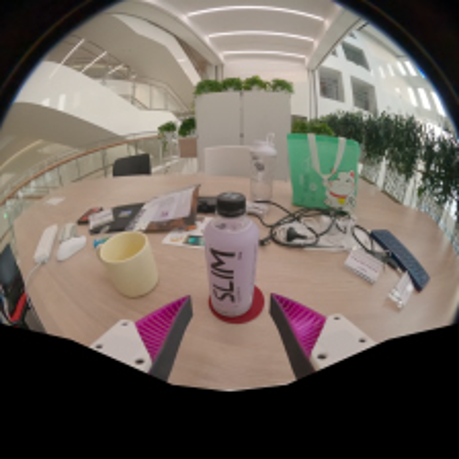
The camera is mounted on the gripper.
Between the claim that the cream mug is further left than the phone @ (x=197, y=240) and the claim that the phone is further left than the cream mug, which is correct, the second claim or the first claim?
A) the first claim B) the second claim
A)
Which way would you flick the phone, right or left from the camera's view, to widen its gap to the cream mug?
A) left B) right
B)
A list sorted from nearest to farthest from the camera puts the cream mug before the phone. Is that order correct or wrong?
A) wrong B) correct
B)
